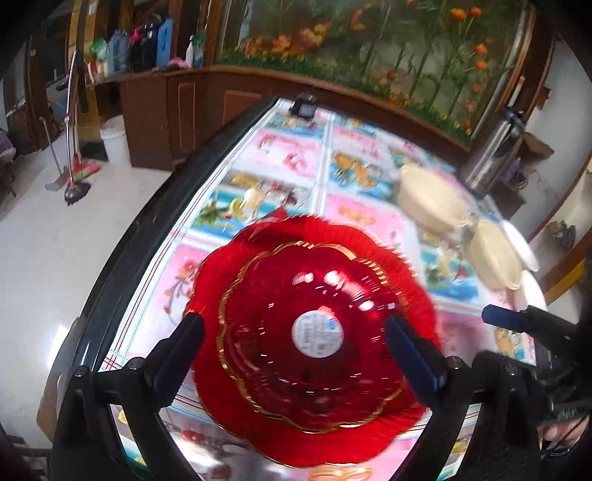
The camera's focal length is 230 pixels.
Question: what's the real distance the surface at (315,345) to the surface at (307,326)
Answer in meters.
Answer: 0.018 m.

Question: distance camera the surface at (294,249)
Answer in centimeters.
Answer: 20.1 cm.

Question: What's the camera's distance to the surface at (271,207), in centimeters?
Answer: 27.5 cm.

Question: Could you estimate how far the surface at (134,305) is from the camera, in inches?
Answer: 6.5 in.

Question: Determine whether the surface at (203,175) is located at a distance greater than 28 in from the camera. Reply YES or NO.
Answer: NO.

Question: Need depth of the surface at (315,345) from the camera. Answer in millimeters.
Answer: 181 mm.

